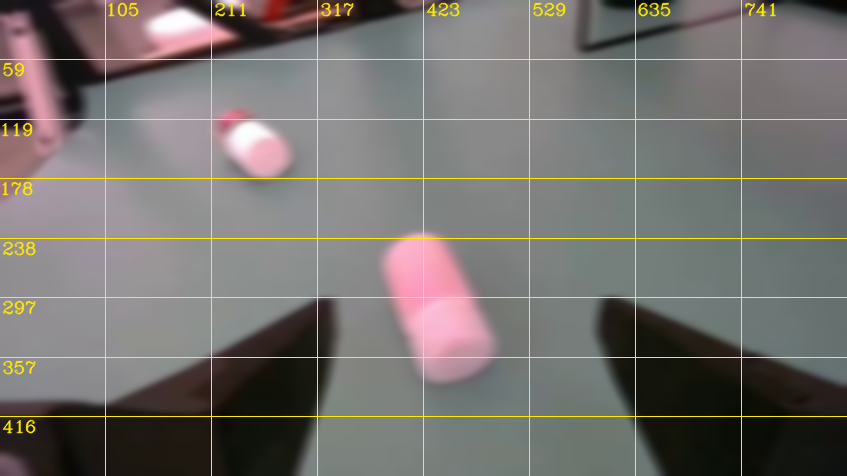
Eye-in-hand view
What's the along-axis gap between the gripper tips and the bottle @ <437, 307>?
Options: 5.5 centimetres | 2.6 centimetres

5.5 centimetres

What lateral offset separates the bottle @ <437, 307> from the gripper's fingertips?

left 0.6 centimetres

